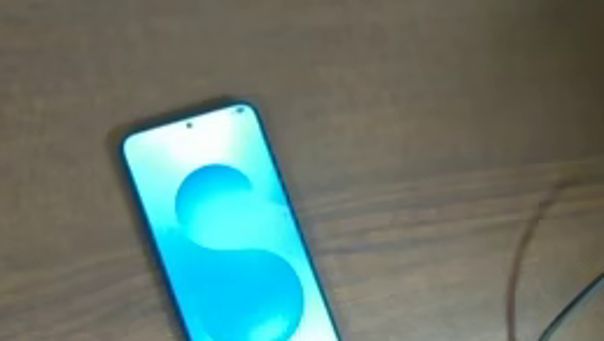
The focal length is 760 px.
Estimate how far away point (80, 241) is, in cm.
37.6
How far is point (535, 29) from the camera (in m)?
0.51
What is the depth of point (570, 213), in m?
0.50
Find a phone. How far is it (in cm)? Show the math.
Position in the image: (199, 159)
Opposite edges: (169, 283), (301, 235)
Size in pixels = sqrt((301 - 169)^2 + (283 - 235)^2) = 140 px
Real size: about 7.3 cm
Depth = focal length * real size / size in pixels = 760 * 7.3 / 140 = 39.6 cm
